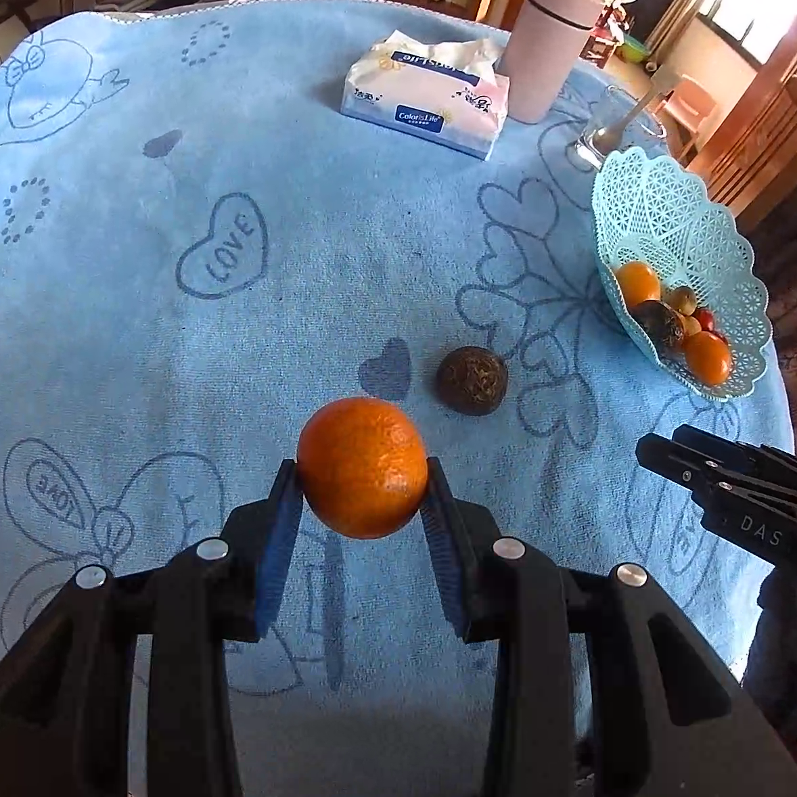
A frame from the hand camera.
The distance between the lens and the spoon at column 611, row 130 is three hundred one millimetres.
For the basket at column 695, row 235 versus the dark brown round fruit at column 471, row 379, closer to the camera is the dark brown round fruit.
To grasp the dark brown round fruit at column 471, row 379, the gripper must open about forty millimetres.
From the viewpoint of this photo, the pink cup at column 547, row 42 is two hundred forty-nine millimetres away.
